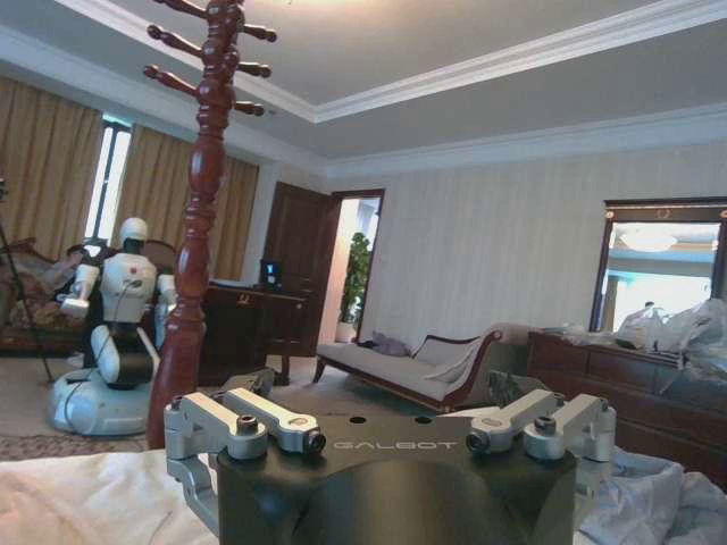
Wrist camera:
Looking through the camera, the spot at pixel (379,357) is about 391 cm away.
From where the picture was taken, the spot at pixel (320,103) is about 413 cm away.
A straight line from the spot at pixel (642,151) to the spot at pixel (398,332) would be 255 cm long.
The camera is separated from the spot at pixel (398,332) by 447 cm.
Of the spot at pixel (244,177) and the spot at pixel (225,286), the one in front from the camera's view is the spot at pixel (225,286).
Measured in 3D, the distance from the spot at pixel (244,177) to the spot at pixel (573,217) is 365 cm.
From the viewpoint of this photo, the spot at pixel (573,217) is 338 cm away.
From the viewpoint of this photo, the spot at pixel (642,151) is 310 cm away.
